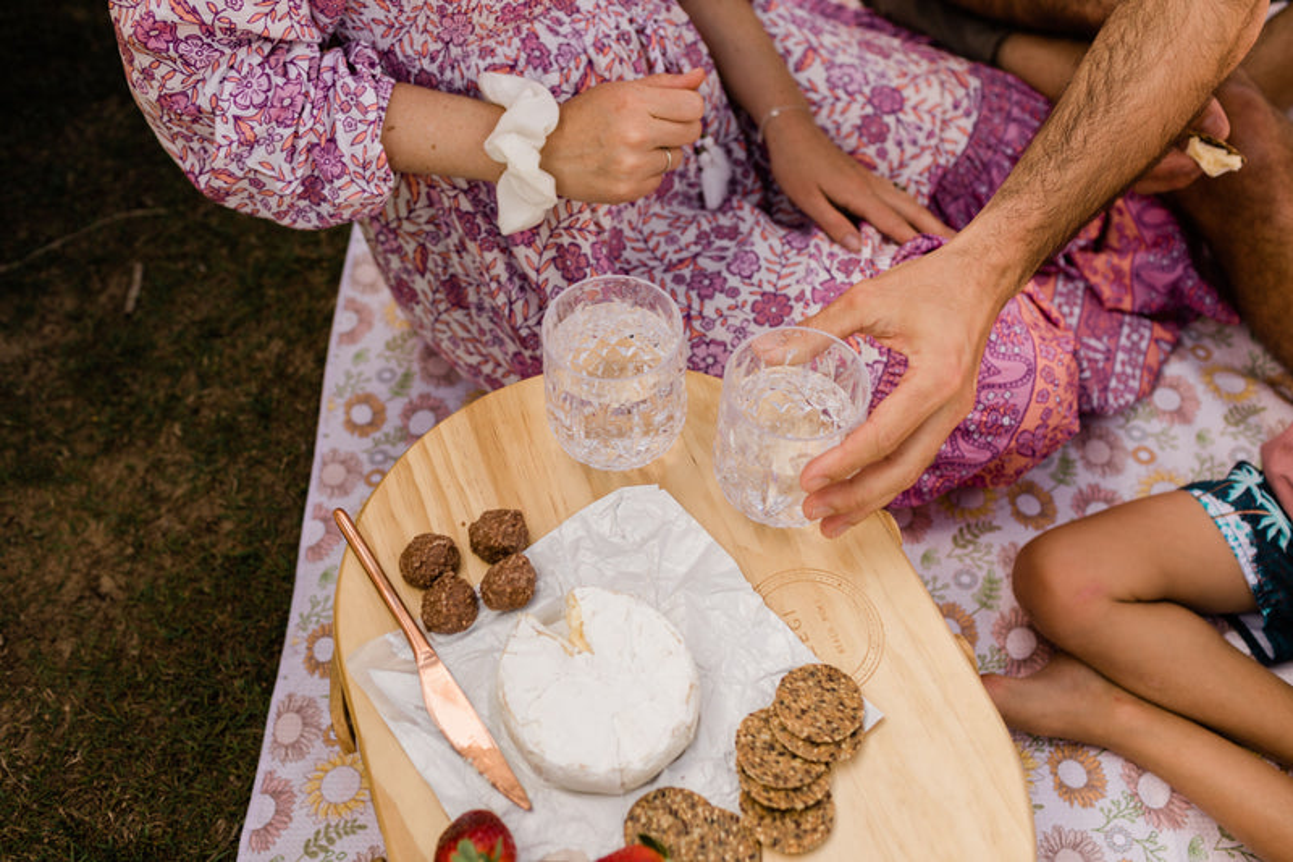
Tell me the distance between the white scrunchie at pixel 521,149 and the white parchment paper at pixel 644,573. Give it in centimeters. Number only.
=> 25.8
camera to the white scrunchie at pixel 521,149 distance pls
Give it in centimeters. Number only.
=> 70.3
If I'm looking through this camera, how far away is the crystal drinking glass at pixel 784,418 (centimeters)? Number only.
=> 67.7
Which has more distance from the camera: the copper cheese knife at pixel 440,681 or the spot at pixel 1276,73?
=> spot at pixel 1276,73
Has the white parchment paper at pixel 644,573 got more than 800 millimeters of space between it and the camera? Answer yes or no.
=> No.
